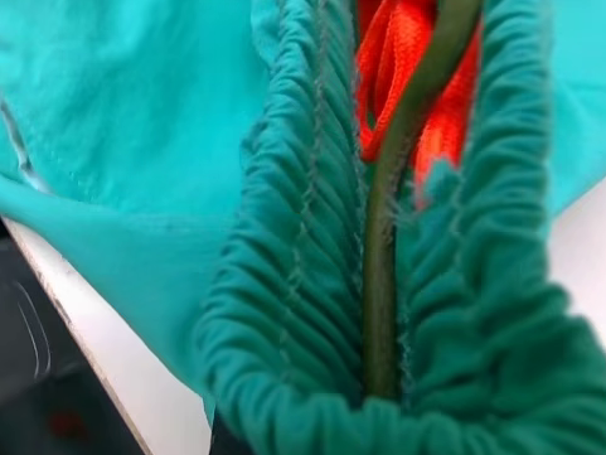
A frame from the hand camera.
how far away is the spot at 0,304 from the spot at 20,284
Give it in cm.
around 3.6 centimetres

How far does the spot at 483,316 lie from the point of view of this shot in cm?
around 6.8 centimetres

Range to the spot at 0,304 in cm?
around 32.4 centimetres

Seen from the camera, which is farther off, the spot at 10,63 or the spot at 292,145?
the spot at 10,63

depth from camera for the spot at 20,284
Give it in cm.
around 35.8 centimetres

Determine the distance from the spot at 527,206 to the spot at 15,337. Give it in cm.
around 33.8 centimetres

Say how far the spot at 10,63 is from the spot at 292,145. Give it in cm.
around 9.2 centimetres

